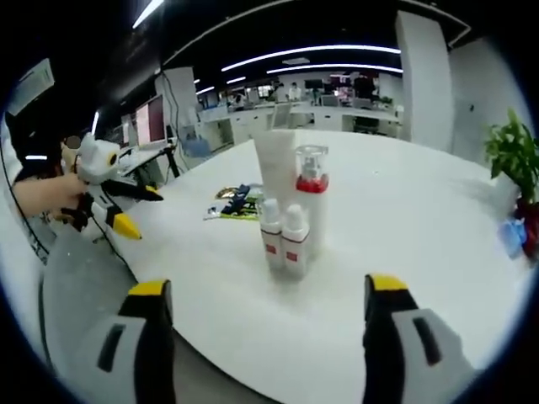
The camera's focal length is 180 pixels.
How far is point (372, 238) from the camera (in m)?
0.271
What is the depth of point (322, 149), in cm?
19.3
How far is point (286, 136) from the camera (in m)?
0.202
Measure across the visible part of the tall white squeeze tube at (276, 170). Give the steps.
Real size ≈ 4.9 cm
Edges: (260, 171), (296, 170)
Size in pixels = sqrt((296 - 260)^2 + (171 - 170)^2) = 36 px
